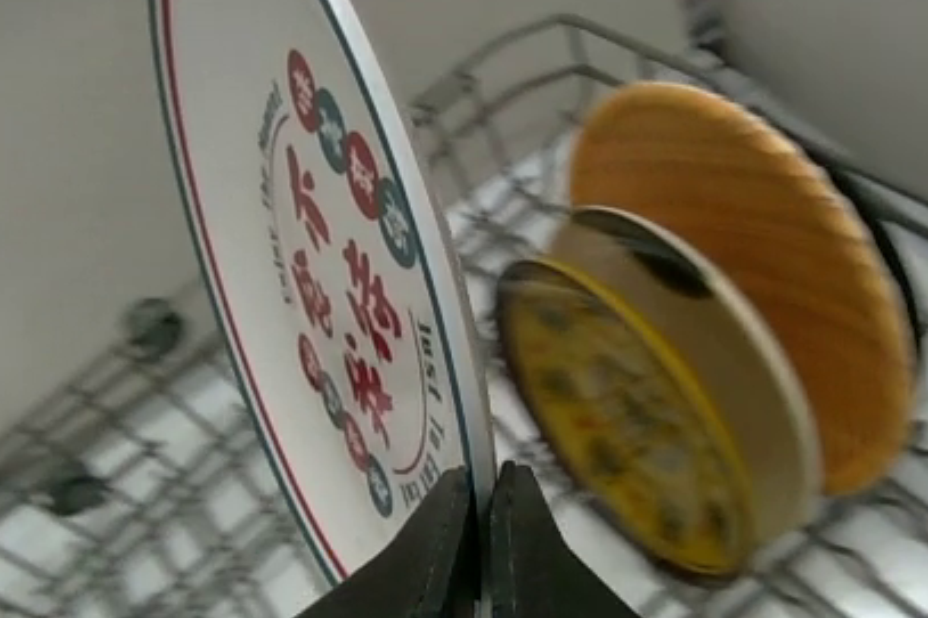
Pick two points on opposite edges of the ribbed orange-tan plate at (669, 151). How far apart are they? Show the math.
Physical size ≈ 15.2 cm
Edge pixels: (616, 94), (906, 426)
Size in the image = √((906 - 616)² + (426 - 94)²) = 441 px
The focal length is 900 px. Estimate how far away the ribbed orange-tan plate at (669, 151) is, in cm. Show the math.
Distance from the camera = focal length · physical size / size in the image = 900 · 15.2 / 441 = 31.0 cm
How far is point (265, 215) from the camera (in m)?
0.222
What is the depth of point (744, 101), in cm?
55.4
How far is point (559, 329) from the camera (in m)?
0.364
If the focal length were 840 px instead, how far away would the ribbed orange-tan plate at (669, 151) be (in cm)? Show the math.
Distance from the camera = focal length · physical size / size in the image = 840 · 15.2 / 441 = 29.0 cm
